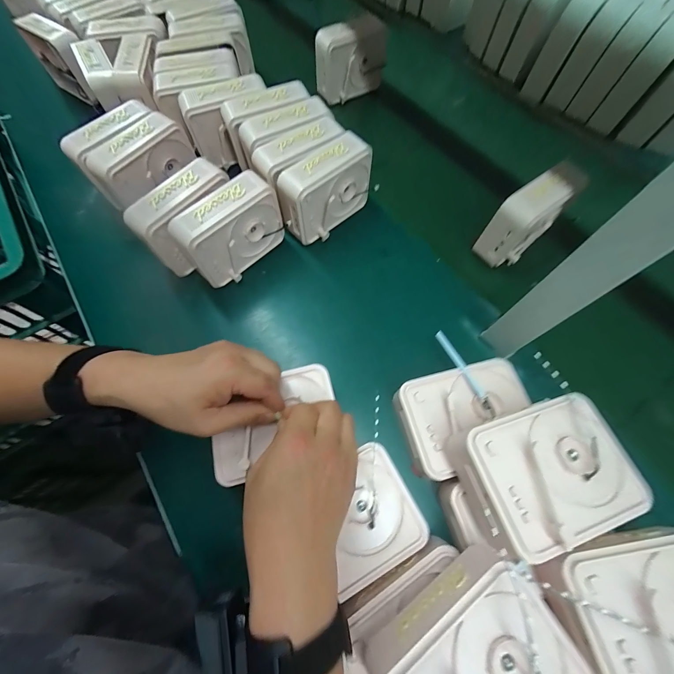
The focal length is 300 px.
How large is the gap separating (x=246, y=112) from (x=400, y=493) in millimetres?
493

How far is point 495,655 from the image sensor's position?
0.20m

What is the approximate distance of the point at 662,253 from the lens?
188 millimetres

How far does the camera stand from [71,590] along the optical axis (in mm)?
199

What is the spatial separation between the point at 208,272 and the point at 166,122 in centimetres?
21.7

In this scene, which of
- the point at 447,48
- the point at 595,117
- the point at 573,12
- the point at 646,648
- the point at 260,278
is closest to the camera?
the point at 646,648

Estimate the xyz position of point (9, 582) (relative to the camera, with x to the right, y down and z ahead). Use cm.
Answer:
(-19.7, 14.8, 18.1)

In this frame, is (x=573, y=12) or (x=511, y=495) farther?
(x=573, y=12)

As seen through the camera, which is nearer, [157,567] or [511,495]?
[511,495]

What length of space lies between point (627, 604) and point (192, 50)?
78.9 cm

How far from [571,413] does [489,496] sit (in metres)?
0.10

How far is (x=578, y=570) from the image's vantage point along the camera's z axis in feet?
0.71

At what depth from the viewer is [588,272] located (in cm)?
22.9

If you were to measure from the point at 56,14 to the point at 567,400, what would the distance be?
0.96 meters

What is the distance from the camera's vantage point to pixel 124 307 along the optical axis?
0.48 metres

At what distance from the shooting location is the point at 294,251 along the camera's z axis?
43.2 centimetres

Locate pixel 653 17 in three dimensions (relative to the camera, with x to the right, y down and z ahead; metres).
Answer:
(0.454, -0.457, 0.430)

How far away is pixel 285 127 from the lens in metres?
0.39

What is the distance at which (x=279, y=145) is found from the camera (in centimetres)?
37.3

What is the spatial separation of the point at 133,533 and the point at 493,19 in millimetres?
961

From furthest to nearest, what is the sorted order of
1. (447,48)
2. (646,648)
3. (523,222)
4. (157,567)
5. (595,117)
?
(447,48)
(595,117)
(523,222)
(157,567)
(646,648)

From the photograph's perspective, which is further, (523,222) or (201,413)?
(523,222)

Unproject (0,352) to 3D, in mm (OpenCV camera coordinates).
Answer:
(-292, 13, 260)
